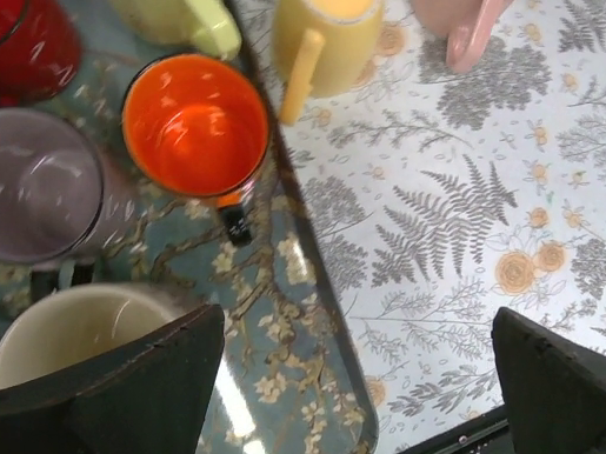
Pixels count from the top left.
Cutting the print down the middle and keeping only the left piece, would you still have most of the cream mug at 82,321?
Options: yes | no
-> yes
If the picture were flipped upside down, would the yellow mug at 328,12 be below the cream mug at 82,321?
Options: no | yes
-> yes
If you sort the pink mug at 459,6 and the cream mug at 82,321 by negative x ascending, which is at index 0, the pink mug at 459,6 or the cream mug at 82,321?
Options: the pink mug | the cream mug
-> the pink mug
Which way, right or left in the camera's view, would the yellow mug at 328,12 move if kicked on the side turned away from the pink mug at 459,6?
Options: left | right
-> right
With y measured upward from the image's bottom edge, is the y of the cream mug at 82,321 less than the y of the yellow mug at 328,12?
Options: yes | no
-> yes
